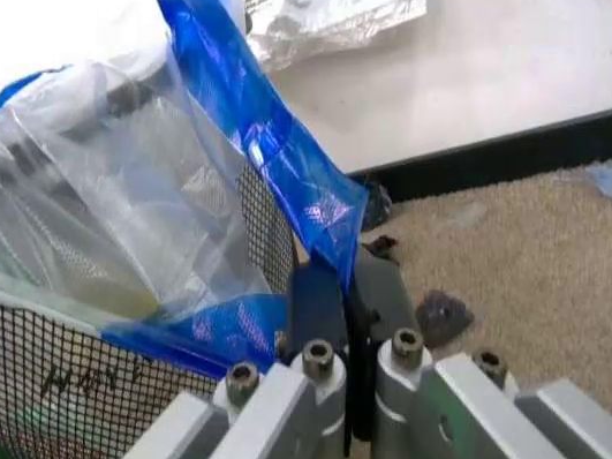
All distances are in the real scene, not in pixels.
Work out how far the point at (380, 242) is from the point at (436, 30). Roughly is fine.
Just about 214 millimeters.
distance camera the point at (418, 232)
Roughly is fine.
Estimated at 520 millimeters.
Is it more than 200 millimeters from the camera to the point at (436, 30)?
Yep.
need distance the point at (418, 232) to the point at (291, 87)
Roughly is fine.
About 242 millimeters apart.
